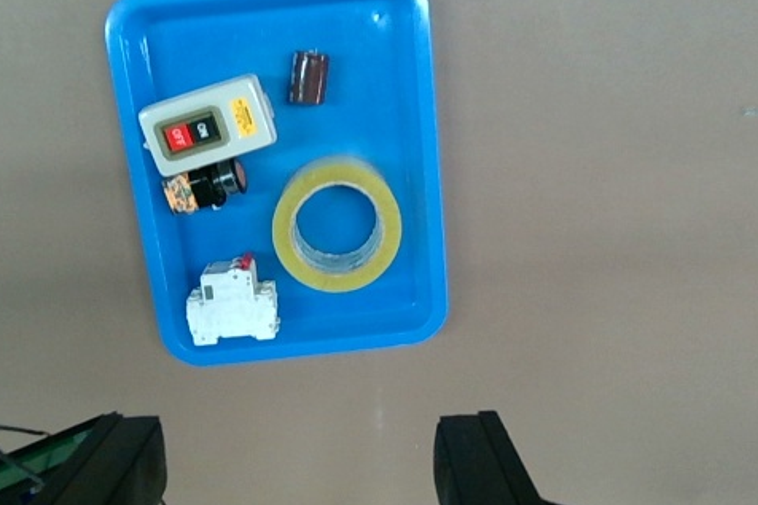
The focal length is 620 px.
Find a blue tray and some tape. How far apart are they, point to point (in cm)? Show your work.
Blue tray: at (183, 39), depth ~ 52.6 cm
Tape: at (328, 271), depth ~ 54.1 cm
Gap in the image plane ~ 23.5 cm
Depth gap = 54.1 - 52.6 = 1.5 cm
Distance = sqrt(gap in the image plane**2 + depth gap**2) = sqrt(23.5**2 + 1.5**2) = 23.5 cm
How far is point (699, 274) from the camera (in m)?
0.596
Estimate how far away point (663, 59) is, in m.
0.544
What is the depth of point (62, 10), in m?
0.518
